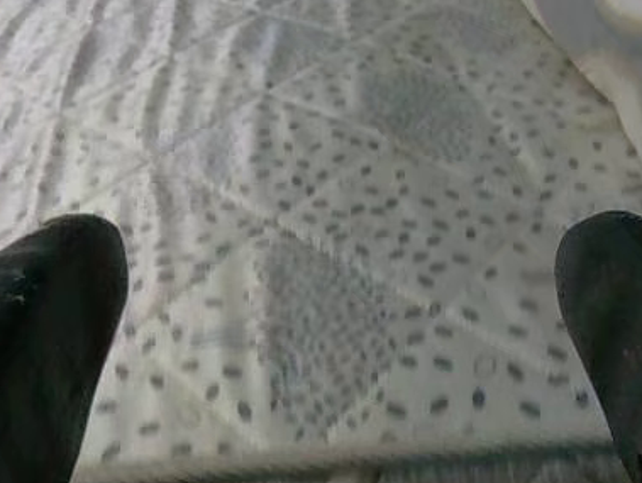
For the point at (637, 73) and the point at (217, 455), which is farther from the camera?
the point at (637, 73)
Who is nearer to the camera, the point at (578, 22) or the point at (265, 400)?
the point at (265, 400)
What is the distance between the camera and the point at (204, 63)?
19.3 in
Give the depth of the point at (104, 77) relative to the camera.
19.1 in
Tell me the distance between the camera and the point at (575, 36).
17.0 in
